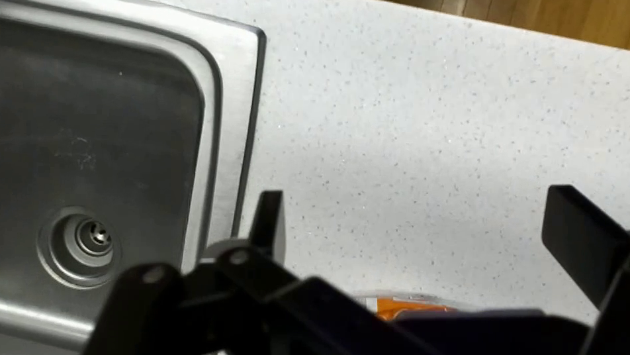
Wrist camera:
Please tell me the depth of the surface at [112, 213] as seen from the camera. 625 millimetres
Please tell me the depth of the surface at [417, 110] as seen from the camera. 418 millimetres
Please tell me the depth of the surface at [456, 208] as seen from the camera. 438 millimetres
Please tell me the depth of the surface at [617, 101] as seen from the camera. 398 millimetres
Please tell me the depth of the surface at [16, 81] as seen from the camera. 586 millimetres
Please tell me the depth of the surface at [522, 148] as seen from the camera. 417 millimetres
